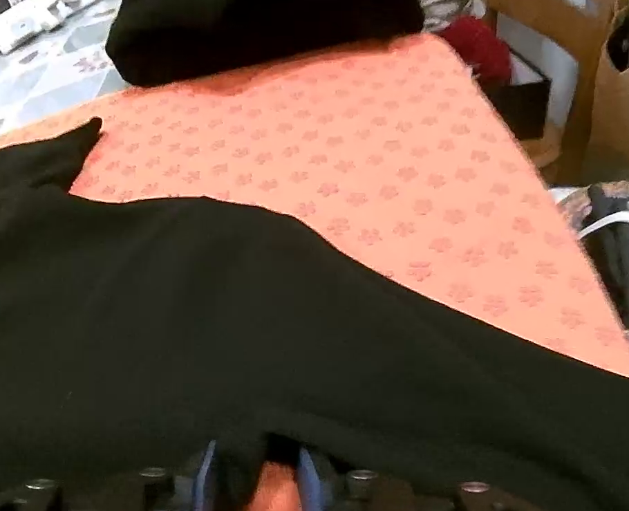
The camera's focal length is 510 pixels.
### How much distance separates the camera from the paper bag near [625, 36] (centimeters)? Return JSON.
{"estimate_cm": 63.3}

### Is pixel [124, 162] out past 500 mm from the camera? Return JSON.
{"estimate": false}

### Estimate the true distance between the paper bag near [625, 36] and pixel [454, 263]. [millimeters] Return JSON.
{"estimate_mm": 665}

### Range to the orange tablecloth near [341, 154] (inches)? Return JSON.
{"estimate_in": 12.2}

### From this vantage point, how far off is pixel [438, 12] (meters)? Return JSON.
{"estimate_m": 0.926}

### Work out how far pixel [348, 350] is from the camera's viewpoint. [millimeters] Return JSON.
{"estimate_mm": 194}

